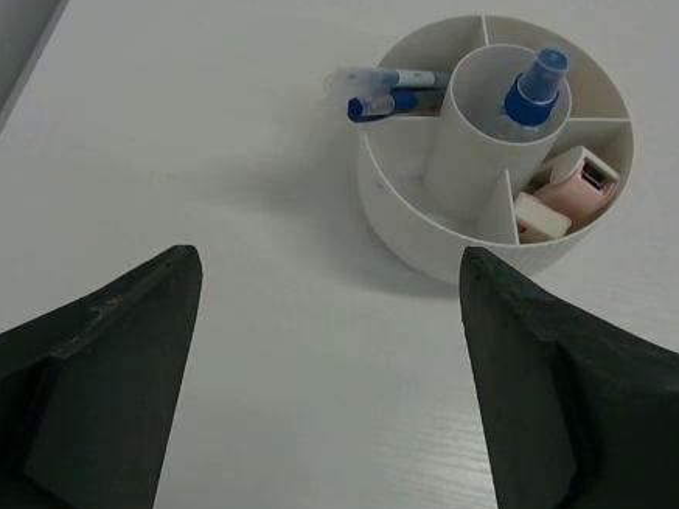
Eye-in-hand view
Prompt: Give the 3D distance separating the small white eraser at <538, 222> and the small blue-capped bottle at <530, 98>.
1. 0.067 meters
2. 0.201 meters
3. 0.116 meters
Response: 1

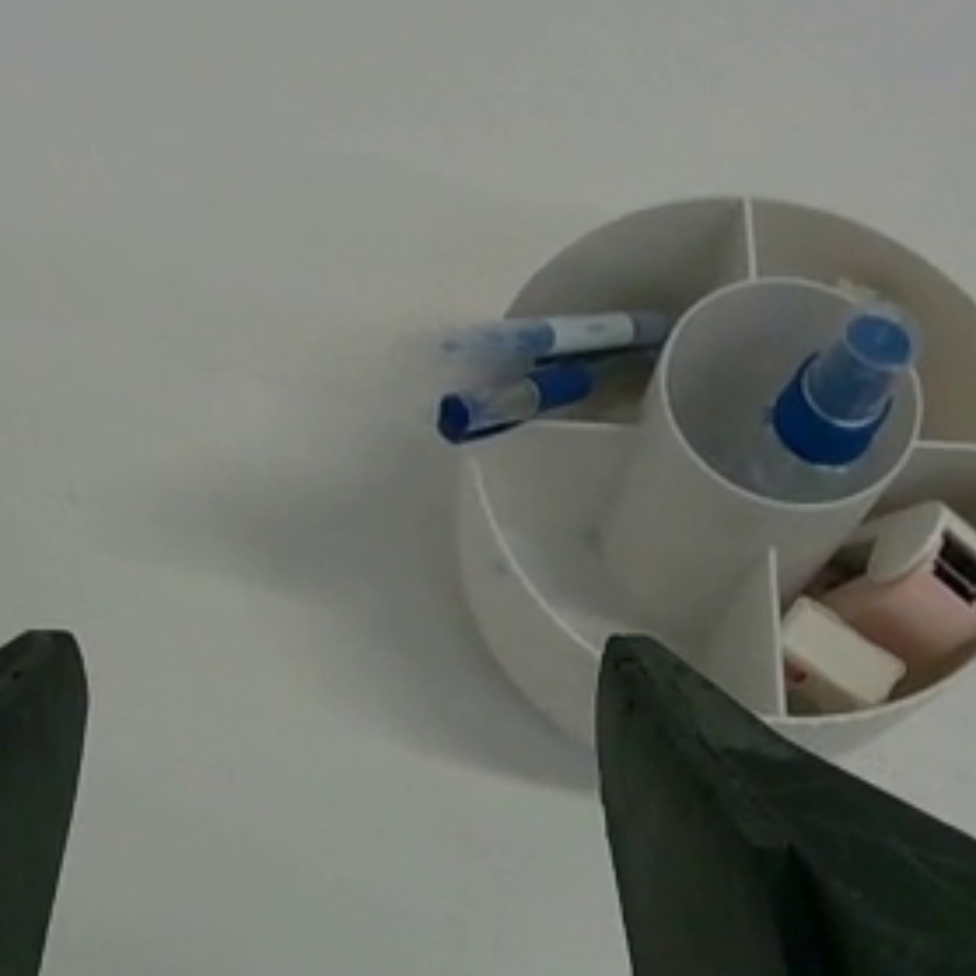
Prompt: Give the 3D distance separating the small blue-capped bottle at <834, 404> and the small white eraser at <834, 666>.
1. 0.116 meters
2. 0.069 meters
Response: 2

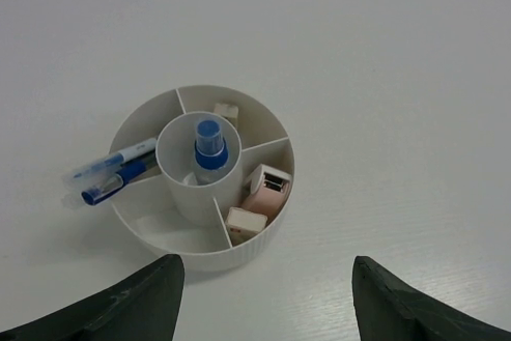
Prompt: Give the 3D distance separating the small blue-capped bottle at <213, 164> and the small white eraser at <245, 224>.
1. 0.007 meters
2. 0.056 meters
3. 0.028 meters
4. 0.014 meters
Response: 2

